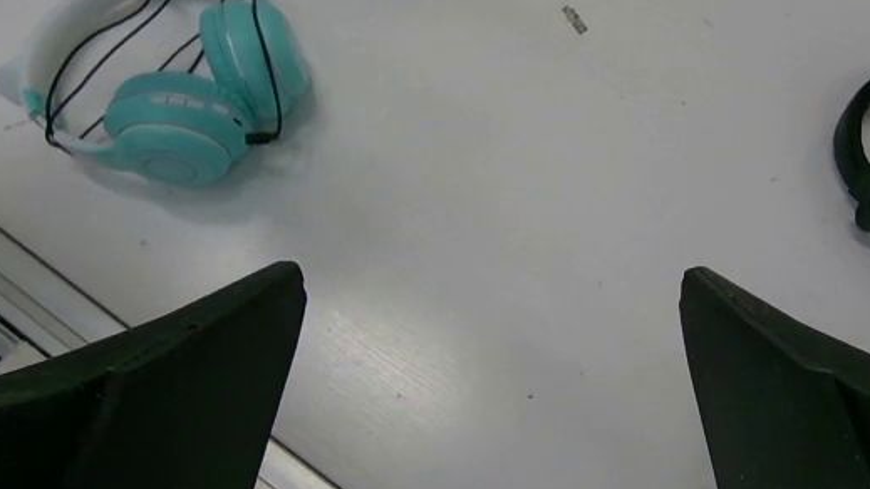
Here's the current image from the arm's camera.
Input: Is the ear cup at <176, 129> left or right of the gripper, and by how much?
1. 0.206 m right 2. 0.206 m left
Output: 2. 0.206 m left
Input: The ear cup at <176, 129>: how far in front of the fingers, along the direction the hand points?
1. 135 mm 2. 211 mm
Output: 2. 211 mm
